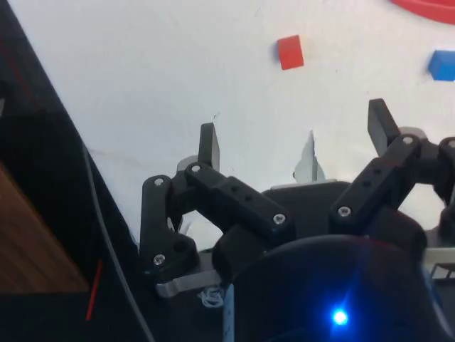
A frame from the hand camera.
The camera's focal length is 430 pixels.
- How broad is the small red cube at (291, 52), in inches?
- It's about 1.2 inches across.
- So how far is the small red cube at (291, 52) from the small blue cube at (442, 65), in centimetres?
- Just about 20.1 centimetres.
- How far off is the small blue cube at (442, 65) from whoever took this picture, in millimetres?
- 571 millimetres or so.
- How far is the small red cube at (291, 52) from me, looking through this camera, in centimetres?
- Roughly 55.6 centimetres from the viewpoint.
